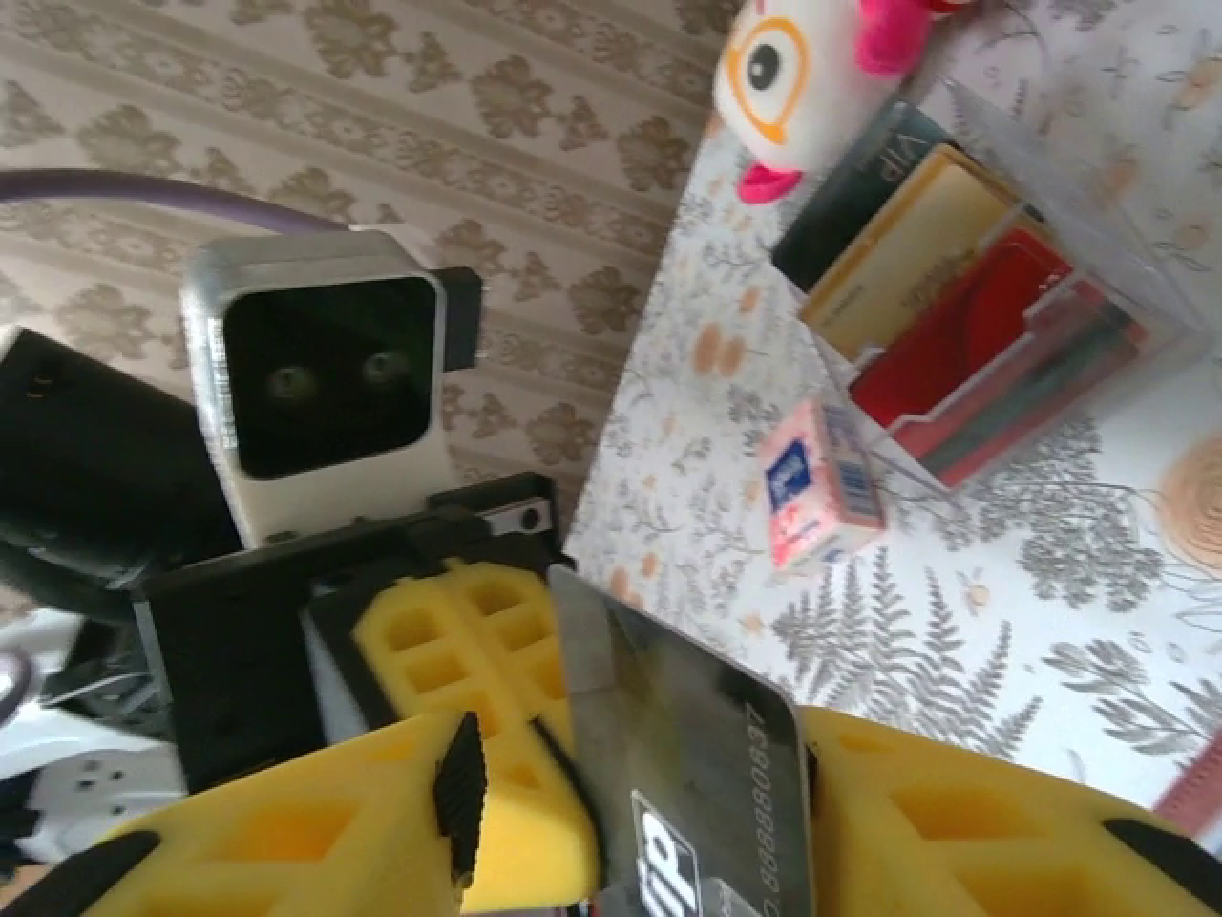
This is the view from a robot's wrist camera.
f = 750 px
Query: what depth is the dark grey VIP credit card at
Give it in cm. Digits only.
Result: 8.2
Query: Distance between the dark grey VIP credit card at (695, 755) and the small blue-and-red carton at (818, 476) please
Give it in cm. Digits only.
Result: 27.9
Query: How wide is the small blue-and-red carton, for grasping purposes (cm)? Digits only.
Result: 5.0
